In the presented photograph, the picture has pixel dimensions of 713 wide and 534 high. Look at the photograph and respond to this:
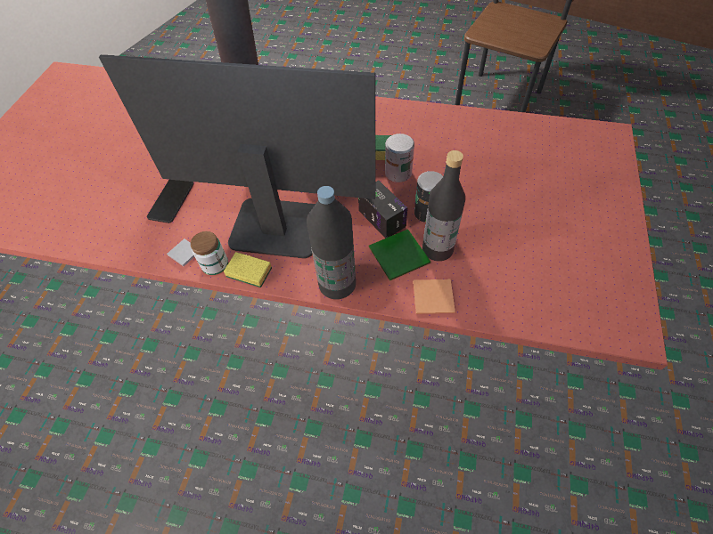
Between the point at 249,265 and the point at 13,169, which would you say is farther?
the point at 13,169

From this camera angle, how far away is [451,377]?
193.9 cm

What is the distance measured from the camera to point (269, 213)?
3.651ft

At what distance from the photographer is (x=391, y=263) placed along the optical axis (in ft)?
3.70

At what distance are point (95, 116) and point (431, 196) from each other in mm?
1131

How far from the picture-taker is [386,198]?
1.15 meters

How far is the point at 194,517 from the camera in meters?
1.69

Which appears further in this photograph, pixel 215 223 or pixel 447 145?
pixel 447 145

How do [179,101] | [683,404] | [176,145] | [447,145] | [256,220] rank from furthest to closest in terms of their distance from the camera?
[683,404] → [447,145] → [256,220] → [176,145] → [179,101]

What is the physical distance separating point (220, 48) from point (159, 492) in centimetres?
153.7

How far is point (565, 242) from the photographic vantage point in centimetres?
115.5

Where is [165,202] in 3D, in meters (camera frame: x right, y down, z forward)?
(-0.506, -0.171, 1.259)

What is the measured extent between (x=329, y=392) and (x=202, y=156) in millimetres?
1187

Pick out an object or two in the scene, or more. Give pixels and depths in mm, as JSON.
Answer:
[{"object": "box", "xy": [384, 211], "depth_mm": 1131}, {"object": "tile", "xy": [433, 296], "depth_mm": 1077}, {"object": "bottle", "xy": [445, 211], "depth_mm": 986}, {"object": "sponge", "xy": [248, 270], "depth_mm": 1110}]

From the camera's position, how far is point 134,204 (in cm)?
127.0

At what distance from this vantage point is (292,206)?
123.3 cm

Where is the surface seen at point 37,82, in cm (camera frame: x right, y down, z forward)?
(-106.5, -61.8, 158.9)

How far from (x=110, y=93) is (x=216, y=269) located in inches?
33.48
